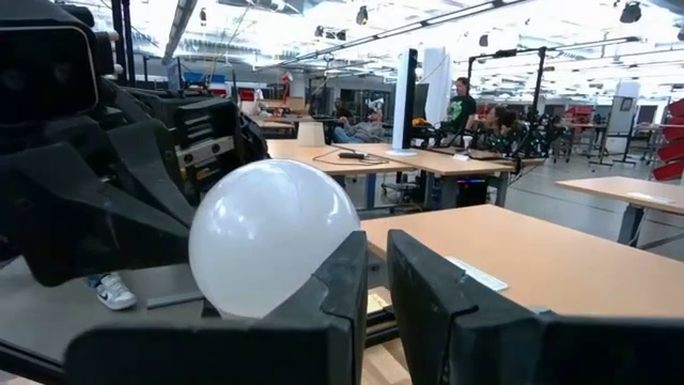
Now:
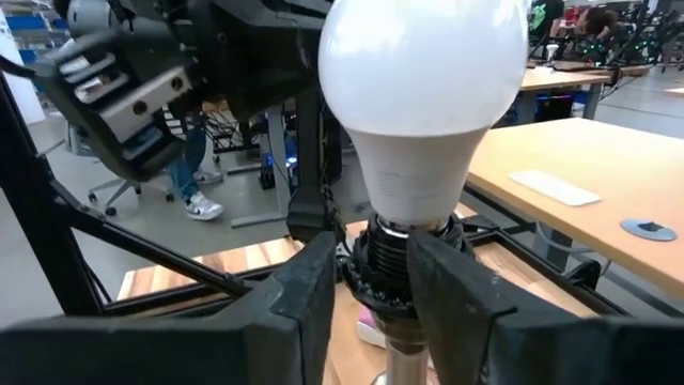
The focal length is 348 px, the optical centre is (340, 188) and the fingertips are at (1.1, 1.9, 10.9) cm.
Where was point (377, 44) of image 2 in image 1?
[240, 230]
